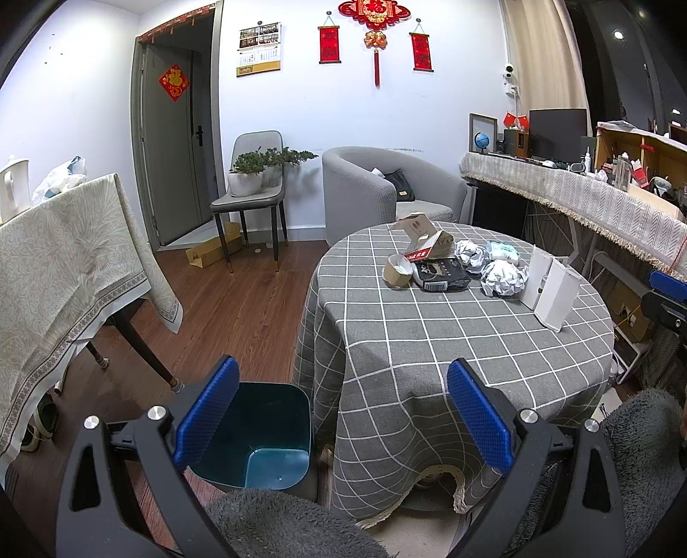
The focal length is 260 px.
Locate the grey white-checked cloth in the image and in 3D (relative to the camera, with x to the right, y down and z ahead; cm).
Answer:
(430, 344), at (8.4, 5.7, 23.8)

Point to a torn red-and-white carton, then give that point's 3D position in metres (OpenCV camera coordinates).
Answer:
[425, 241], at (0.116, -0.060, 0.348)

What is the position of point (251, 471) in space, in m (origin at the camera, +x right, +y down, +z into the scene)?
(-0.235, 0.489, 0.532)

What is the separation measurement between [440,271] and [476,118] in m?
1.82

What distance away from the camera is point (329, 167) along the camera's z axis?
1.22 meters

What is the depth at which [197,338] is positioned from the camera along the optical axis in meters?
1.00

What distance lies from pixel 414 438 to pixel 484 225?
67.43 inches

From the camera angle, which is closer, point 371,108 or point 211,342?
point 211,342

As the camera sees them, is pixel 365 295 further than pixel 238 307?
No

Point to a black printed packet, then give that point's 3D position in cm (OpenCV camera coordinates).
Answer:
(440,277), at (12.5, -0.9, 31.8)

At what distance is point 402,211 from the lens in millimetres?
1266

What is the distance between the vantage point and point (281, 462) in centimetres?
56.4

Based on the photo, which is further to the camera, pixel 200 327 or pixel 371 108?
pixel 371 108

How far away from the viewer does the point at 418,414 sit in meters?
0.21

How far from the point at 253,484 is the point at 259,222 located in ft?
5.57

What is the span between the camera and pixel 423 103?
56.21 inches

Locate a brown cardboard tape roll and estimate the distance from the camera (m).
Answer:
(397, 271), 0.317 m

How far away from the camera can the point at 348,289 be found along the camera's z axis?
329 mm

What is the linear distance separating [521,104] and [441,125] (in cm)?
72.3

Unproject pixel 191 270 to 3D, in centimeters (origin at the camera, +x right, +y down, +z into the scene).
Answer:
(-100.4, -9.3, 156.6)

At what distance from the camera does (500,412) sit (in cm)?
6.8

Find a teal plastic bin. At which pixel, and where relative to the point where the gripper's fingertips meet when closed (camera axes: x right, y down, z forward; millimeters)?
(262, 434), offset (-203, 350, 449)
